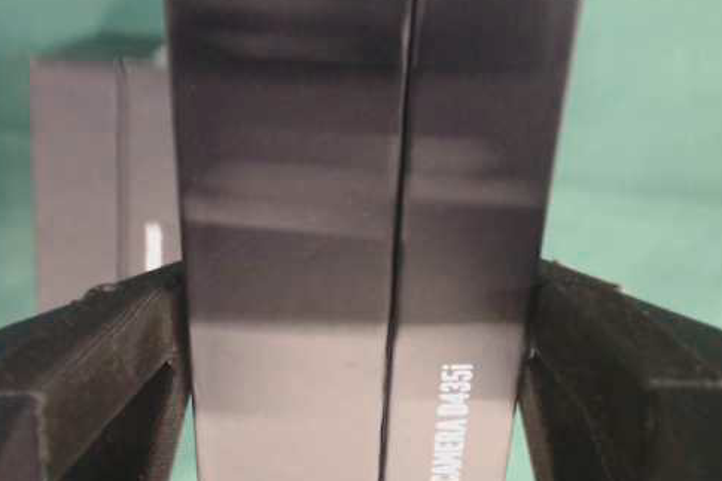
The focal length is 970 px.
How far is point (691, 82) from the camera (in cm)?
43.5
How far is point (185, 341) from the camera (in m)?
0.14
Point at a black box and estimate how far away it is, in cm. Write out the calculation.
Location: (372, 167)
Edges: (180, 212), (545, 212)
Apparent size = 545 - 180 = 365 px
Real size ≈ 4.6 cm
Distance from the camera = focal length * real size / apparent size = 970 * 4.6 / 365 = 12.2 cm
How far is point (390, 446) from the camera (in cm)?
14.6
